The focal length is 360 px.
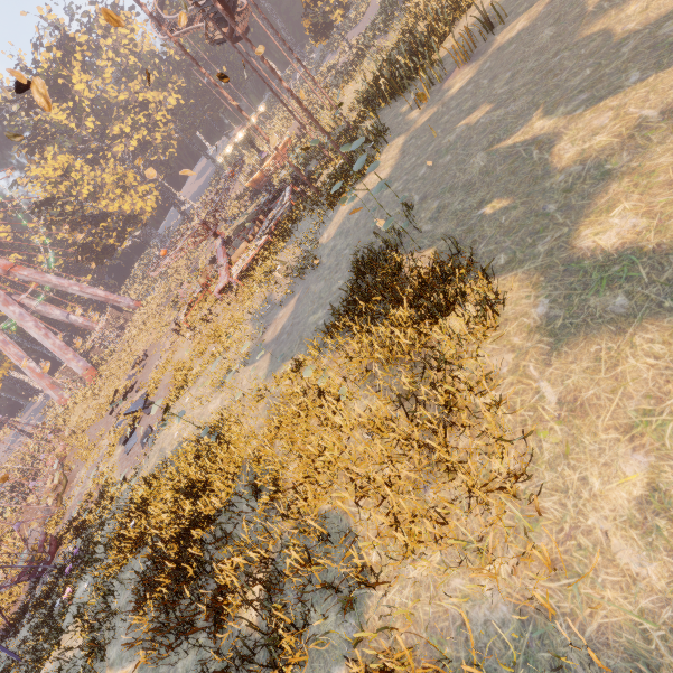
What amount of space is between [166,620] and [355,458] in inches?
209

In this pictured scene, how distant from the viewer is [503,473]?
4.17 meters

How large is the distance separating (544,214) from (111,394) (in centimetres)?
3610

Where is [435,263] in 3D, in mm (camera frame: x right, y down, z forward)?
(1892, -1385, 6837)

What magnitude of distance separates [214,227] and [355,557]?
2382 cm

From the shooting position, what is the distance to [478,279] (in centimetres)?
581

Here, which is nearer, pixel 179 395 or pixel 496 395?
pixel 496 395

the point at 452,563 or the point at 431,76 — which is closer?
the point at 452,563

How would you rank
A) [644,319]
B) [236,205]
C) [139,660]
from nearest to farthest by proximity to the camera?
1. [644,319]
2. [139,660]
3. [236,205]

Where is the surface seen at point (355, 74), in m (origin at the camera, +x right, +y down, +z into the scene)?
(1.72, -23.11, 31.82)

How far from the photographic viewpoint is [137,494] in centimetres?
1116

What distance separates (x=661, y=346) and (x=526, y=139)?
582 centimetres

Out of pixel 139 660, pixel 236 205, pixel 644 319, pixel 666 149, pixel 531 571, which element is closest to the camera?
pixel 531 571

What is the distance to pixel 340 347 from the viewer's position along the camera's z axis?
7.35 m

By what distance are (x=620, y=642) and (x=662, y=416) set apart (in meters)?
1.98

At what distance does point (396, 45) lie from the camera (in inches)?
862

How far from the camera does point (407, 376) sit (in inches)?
234

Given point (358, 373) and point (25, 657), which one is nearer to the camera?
point (358, 373)

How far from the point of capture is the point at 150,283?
227 feet

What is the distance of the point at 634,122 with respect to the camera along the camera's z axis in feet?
18.8

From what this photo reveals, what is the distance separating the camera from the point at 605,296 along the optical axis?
446 cm

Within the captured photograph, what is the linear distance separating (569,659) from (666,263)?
166 inches

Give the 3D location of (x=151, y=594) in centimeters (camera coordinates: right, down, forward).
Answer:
(-409, 572, 795)
